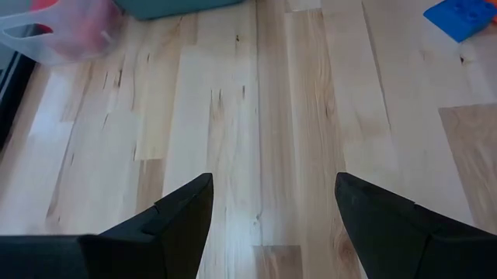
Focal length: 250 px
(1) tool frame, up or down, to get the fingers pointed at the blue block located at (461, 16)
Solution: For pointing at the blue block located at (461, 16), the required vertical shift in the gripper's frame is up.
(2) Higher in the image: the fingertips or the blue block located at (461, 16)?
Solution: The blue block located at (461, 16) is higher in the image.
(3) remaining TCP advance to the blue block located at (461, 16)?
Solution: I'd say 0.170m.
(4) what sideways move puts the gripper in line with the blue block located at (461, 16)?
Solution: 0.191m right to line up with the blue block located at (461, 16).
